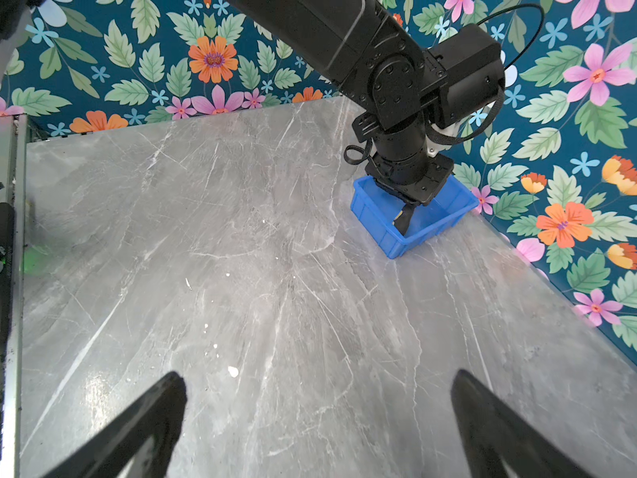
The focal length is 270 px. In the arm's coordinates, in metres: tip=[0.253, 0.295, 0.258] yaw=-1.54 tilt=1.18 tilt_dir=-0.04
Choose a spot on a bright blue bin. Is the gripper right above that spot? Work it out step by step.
Bright blue bin: pixel (376, 221)
Spot straight below the gripper: (268, 442)
Offset right in the picture ≈ 0.146 m
Offset up in the picture ≈ 0.268 m
Picture right, in the arm's axes = (cos(yaw), sin(yaw)) = (cos(-1.54), sin(-1.54)) = (0.031, -1.000)
Picture up, in the arm's axes = (-sin(yaw), cos(yaw)) = (1.000, 0.031)
Move = offset right * picture right + offset up * picture up = 0.146 * (0.031, -1.000) + 0.268 * (1.000, 0.031) = (0.273, -0.138) m
Target = tip + move = (0.253, 0.295) + (0.273, -0.138) = (0.526, 0.157) m
Distance to move = sqrt(0.273^2 + (-0.138)^2) = 0.306 m
Lined up (within 0.02 m)? 0.306 >= 0.02, so no
